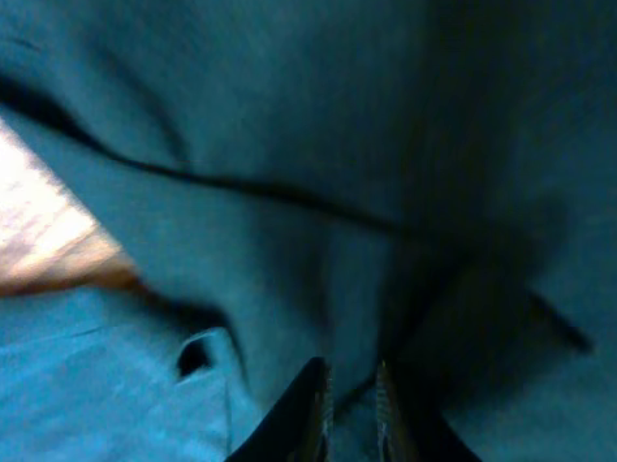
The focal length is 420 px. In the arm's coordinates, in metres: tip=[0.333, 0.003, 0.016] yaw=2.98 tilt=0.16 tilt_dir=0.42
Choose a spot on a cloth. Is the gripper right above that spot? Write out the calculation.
Cloth: pixel (361, 163)
Where the gripper would land: (364, 313)
Gap right in the image ≈ -0.002 m
Gap up in the image ≈ 0.041 m
Image right, in the arm's axes = (cos(yaw), sin(yaw)) = (cos(2.98), sin(2.98)) = (-0.987, 0.161)
Image up, in the arm's axes = (-sin(yaw), cos(yaw)) = (-0.161, -0.987)
Move = gap right × image right + gap up × image up = -0.002 × (-0.987, 0.161) + 0.041 × (-0.161, -0.987) = (-0.005, -0.041) m
Goal = tip + move = (0.333, 0.003) + (-0.005, -0.041) = (0.328, -0.038) m
Distance to move = √((-0.005)² + (-0.041)²) = 0.041 m
Lined up (within 0.02 m)? 0.041 ≥ 0.02, so no
